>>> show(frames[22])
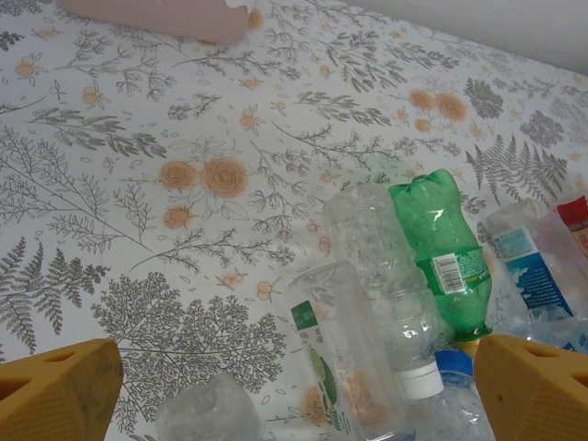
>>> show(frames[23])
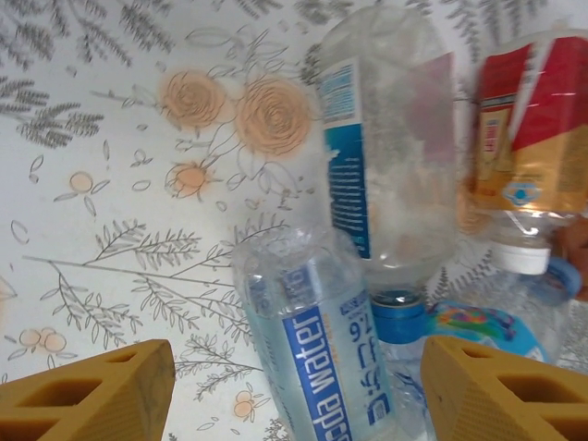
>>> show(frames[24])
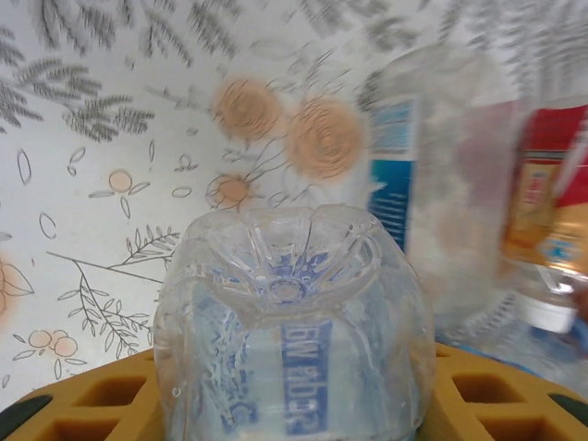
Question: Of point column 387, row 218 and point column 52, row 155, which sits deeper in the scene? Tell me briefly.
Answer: That's point column 387, row 218.

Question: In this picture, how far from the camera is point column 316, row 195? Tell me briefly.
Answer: Point column 316, row 195 sits about 190 mm away.

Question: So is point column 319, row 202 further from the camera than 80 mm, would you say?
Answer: Yes.

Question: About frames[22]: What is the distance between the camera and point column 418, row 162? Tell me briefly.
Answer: Estimated at 394 mm.

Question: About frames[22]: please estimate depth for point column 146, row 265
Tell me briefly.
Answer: I'd estimate 281 mm.

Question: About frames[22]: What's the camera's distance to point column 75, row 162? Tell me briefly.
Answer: The camera is 294 mm from point column 75, row 162.

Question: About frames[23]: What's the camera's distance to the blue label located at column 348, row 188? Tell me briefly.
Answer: It's about 173 mm away.

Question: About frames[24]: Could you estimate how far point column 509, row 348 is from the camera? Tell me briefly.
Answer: I'd say 265 mm.

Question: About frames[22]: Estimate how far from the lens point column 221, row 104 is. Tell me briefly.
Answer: 352 mm.

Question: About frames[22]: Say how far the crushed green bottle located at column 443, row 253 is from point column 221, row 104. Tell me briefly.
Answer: I get 244 mm.

